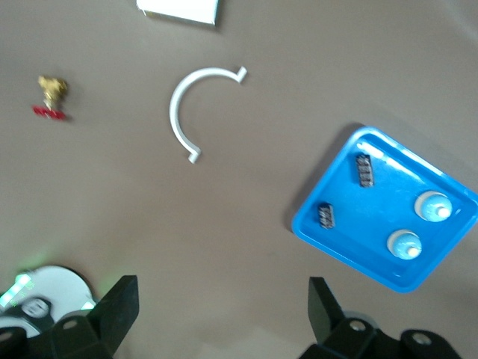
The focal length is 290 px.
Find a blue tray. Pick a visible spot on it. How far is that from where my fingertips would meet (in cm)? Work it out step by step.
Where the fingertips would meet: pixel (223, 292), depth ~ 16.4 cm
Blue tray: pixel (369, 213), depth ~ 61.9 cm
Forward = object depth - fingertip depth = 61.9 - 16.4 = 45.5 cm
Right of the fingertips ~ 28.5 cm
Down from the fingertips ~ 0.4 cm
Total distance = sqrt(forward**2 + right**2 + down**2) = sqrt(45.5**2 + 28.5**2 + 0.4**2) = 53.7 cm
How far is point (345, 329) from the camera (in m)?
0.103
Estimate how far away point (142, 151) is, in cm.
58.1
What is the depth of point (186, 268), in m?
0.659
